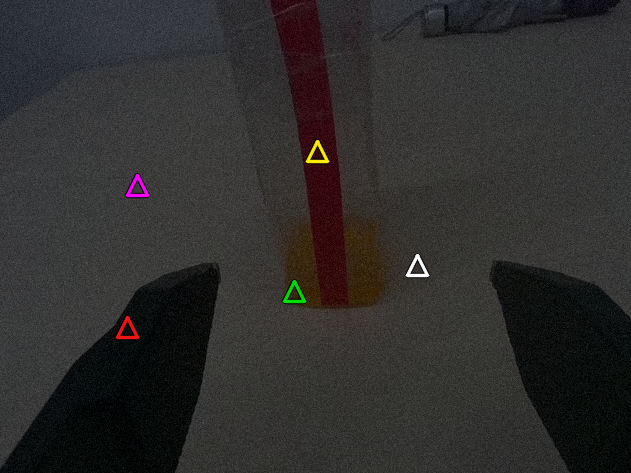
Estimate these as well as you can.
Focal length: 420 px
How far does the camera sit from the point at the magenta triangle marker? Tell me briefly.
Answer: It's 11.7 inches away.
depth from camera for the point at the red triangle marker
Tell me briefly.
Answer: 2.7 inches from the camera.
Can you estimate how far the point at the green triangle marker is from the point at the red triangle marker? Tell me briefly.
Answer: That's roughly 4.3 inches.
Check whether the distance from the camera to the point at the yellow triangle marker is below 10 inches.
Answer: yes
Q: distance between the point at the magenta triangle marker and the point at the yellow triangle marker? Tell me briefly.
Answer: Estimated: 8.0 inches.
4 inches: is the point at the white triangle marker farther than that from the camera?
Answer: yes
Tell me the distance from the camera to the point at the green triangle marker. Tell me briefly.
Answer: Approximately 6.9 inches.
